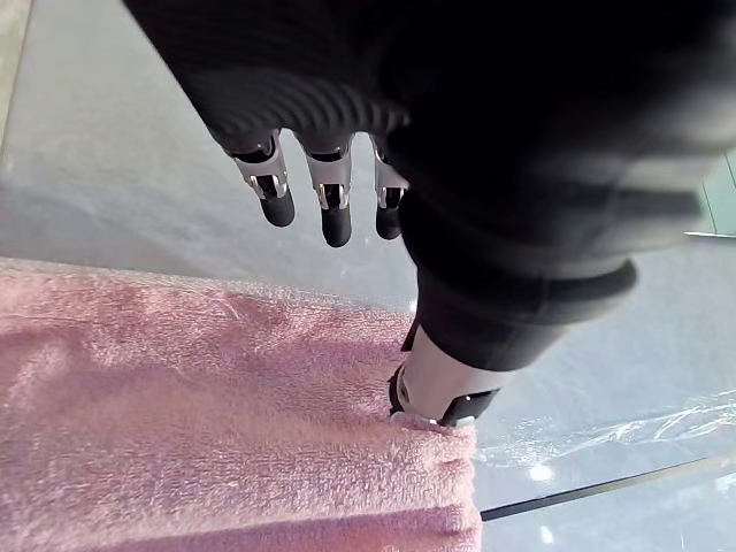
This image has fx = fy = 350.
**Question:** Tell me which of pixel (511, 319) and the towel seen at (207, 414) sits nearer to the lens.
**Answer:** pixel (511, 319)

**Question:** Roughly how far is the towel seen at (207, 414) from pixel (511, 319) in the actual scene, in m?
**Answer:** 0.134 metres

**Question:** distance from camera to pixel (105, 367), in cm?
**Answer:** 14.7 centimetres

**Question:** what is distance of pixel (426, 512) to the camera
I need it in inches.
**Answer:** 6.3 inches

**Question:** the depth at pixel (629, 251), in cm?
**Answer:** 6.2 centimetres

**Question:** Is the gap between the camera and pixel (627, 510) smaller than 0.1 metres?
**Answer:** no

